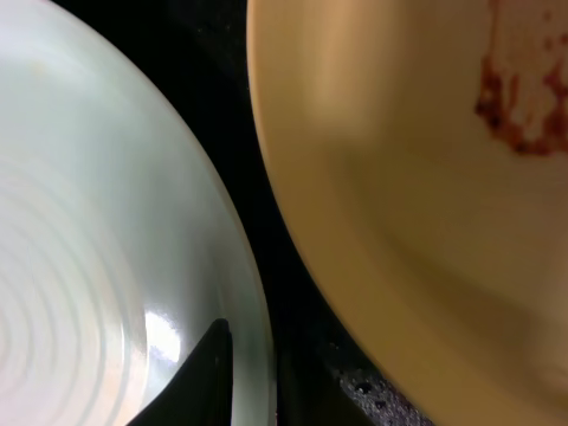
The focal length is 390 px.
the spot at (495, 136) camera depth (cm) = 7.5
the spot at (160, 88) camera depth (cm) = 9.7
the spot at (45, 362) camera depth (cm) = 11.2
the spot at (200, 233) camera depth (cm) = 10.1
